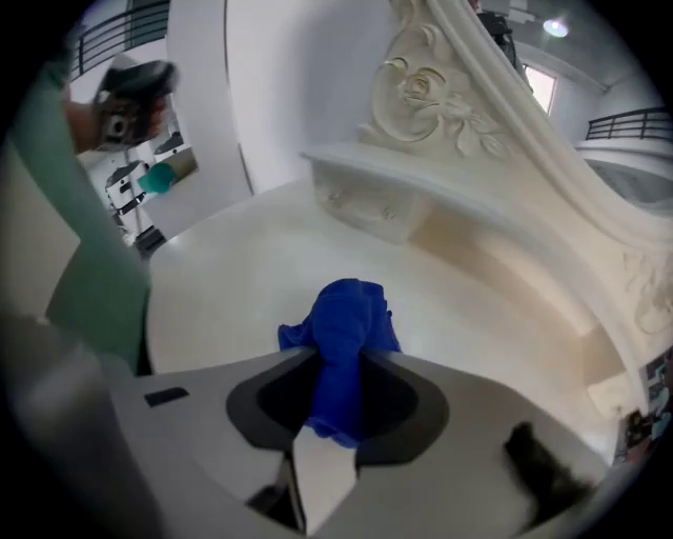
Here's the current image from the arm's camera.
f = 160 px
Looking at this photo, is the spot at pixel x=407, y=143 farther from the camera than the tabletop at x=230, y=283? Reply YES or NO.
YES.
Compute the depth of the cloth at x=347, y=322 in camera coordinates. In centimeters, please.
10.2 cm.
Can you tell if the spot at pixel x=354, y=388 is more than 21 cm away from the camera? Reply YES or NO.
NO.
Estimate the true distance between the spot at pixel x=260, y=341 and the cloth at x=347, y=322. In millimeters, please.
91 mm.
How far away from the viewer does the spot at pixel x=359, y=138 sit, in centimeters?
25.4 cm.
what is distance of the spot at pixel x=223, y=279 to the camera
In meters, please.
0.175 m.
